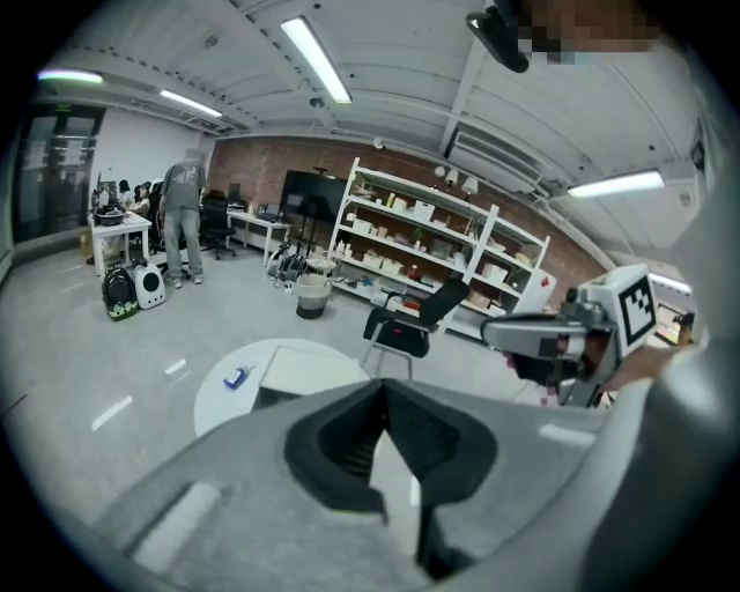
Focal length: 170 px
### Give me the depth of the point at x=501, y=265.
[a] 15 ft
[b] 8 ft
b

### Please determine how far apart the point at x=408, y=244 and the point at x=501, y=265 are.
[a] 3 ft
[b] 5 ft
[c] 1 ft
b

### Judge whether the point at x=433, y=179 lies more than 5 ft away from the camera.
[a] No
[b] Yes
b

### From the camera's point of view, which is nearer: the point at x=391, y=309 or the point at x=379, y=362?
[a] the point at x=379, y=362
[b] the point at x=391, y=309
a

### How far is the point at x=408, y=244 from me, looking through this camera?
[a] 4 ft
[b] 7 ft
b

